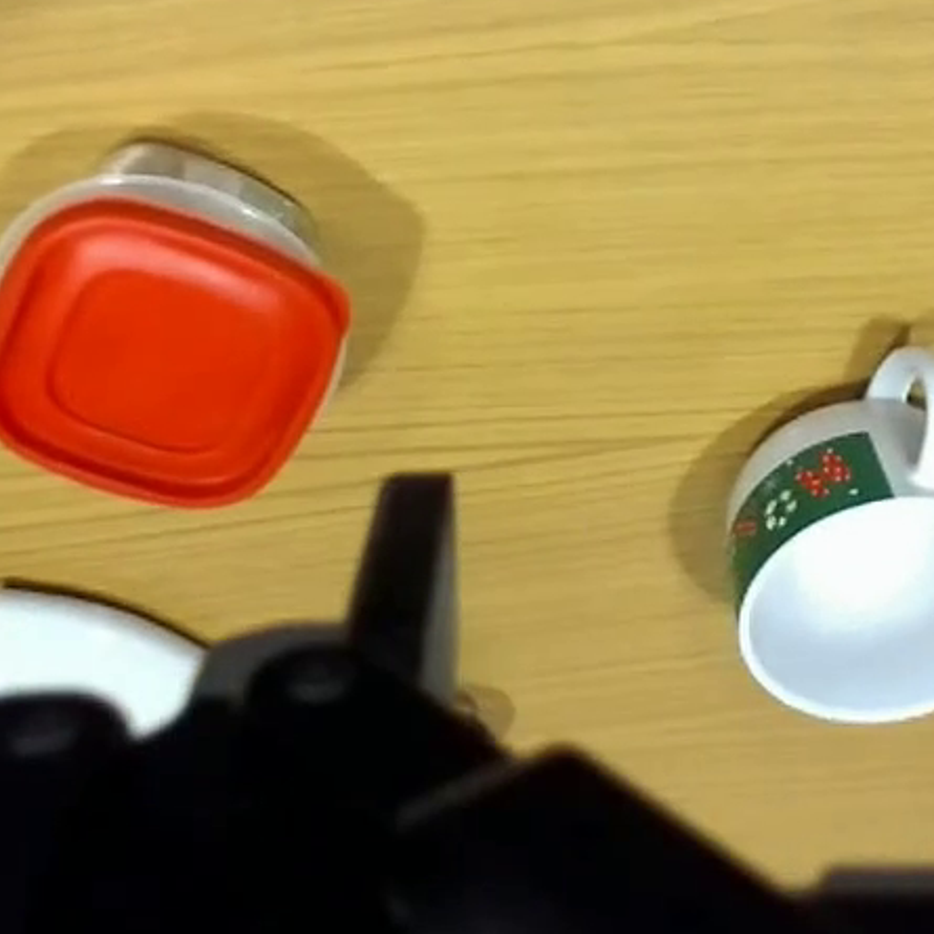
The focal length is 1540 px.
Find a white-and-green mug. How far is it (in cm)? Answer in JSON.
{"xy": [888, 607], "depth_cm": 65.9}
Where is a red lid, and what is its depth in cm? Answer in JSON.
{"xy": [164, 349], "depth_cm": 54.5}
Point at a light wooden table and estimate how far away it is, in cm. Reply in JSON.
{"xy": [584, 22], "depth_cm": 56.1}
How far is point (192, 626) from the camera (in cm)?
72.6
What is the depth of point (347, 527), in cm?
69.7
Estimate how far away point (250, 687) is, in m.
0.114
